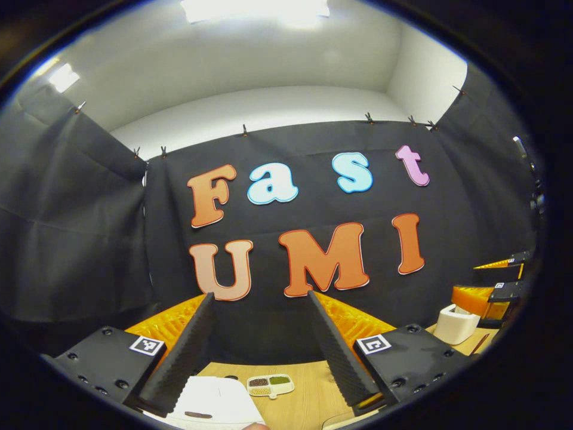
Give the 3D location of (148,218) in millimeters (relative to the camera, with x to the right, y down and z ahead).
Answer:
(-804, 21, 905)

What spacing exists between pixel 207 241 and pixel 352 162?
833 mm

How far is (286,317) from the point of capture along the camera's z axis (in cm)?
69.9

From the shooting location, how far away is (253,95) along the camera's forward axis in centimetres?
152.6

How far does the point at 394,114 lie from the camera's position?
1575 millimetres

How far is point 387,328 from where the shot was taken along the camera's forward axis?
8.0cm

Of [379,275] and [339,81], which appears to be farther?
[339,81]

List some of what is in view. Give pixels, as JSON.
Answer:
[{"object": "toaster", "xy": [454, 323]}, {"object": "white rice cooker", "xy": [216, 409]}, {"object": "wooden table", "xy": [306, 397]}]

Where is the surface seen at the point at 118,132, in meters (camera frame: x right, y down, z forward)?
(-1.897, -1.134, 1.358)

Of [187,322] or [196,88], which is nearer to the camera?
[187,322]

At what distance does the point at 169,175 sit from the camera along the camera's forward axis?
101.0cm

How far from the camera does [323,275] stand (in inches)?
28.09

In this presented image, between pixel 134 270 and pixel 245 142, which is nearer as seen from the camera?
pixel 134 270

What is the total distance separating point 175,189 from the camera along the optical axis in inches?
37.92

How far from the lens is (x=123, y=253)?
0.645 metres

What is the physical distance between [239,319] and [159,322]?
31.60 inches

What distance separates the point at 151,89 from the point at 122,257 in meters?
2.019

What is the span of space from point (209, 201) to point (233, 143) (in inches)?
16.96
